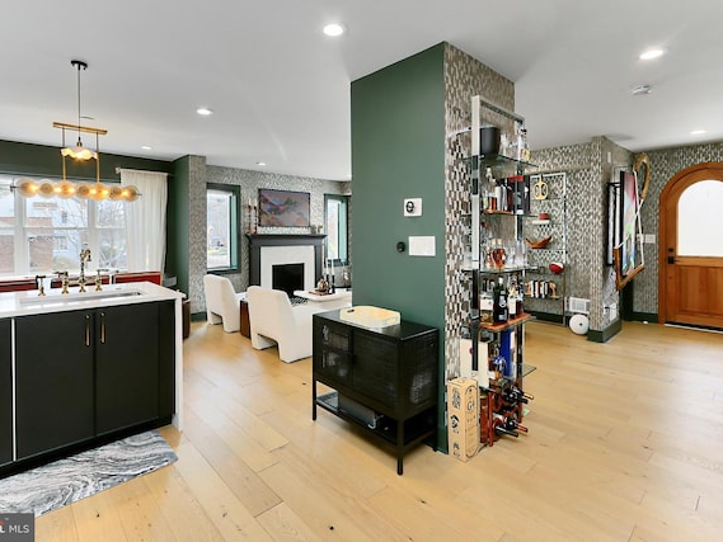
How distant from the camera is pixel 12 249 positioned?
5.18m

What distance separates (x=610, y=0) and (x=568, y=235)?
417 centimetres

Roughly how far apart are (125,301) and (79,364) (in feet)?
1.54

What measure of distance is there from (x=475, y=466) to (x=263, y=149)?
4872 mm

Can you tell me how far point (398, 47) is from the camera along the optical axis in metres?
2.61

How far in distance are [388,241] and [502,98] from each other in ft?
4.84

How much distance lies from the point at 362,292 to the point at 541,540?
1.92m

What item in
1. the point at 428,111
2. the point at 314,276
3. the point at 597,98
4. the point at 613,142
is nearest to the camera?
the point at 428,111

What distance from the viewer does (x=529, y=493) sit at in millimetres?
2179

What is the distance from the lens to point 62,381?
7.87 ft

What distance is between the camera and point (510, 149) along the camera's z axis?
2.84 meters

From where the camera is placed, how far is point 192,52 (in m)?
2.67

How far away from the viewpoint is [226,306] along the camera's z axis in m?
5.66

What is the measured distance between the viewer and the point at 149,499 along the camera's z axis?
2.09 metres

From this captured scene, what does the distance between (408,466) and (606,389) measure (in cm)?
233

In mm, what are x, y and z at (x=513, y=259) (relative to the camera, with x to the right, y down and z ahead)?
(1139, -86, 2951)

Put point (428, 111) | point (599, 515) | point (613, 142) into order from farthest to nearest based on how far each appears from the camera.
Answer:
point (613, 142) > point (428, 111) > point (599, 515)

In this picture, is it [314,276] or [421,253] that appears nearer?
[421,253]

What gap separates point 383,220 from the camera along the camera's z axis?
3012mm

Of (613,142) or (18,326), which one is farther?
(613,142)

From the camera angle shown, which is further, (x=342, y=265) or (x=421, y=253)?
(x=342, y=265)

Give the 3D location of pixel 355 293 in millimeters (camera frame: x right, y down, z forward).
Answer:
(-55, 191, 3263)

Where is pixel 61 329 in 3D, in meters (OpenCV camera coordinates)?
(-1.86, 0.36, 2.39)
